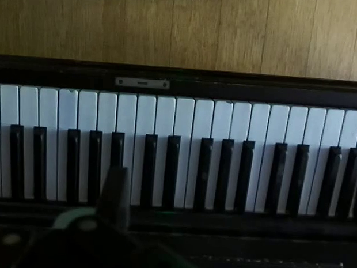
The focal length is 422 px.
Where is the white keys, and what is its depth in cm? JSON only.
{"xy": [166, 115], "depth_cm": 52.5}
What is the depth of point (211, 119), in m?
0.527
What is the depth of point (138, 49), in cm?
127.0
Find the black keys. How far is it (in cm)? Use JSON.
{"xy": [224, 173], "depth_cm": 54.8}
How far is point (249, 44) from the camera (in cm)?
127.7
